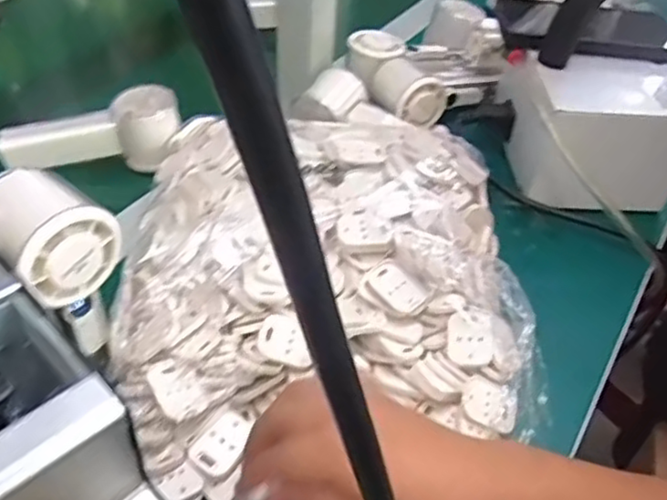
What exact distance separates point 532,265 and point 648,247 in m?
0.10

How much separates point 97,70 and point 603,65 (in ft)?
2.53

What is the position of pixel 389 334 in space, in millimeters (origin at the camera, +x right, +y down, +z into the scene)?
(37, 56, 447)

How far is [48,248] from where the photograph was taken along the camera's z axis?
1.097 feet

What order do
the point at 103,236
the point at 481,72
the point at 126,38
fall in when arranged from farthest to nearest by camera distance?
the point at 126,38 > the point at 481,72 > the point at 103,236

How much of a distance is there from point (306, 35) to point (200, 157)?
0.16m

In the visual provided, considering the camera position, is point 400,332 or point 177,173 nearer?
point 400,332

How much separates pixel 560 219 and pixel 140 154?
1.197 ft

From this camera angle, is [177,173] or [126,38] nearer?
[177,173]

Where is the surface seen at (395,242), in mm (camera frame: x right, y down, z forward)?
(44, -6, 480)

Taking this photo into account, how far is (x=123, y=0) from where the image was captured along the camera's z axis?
1070 mm

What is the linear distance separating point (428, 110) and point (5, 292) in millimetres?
446

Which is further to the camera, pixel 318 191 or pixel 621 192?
pixel 621 192

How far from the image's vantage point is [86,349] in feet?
1.30

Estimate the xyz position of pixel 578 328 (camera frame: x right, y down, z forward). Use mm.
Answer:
(221, 70, 603)

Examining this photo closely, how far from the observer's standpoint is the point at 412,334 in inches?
17.82

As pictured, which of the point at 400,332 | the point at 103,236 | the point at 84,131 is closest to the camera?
the point at 103,236

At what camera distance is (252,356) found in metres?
0.44

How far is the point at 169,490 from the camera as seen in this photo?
1.240 ft

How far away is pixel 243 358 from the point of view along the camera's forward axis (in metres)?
0.44

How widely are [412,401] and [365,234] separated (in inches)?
4.83

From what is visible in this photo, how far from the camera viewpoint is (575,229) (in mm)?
568

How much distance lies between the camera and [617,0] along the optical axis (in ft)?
2.86
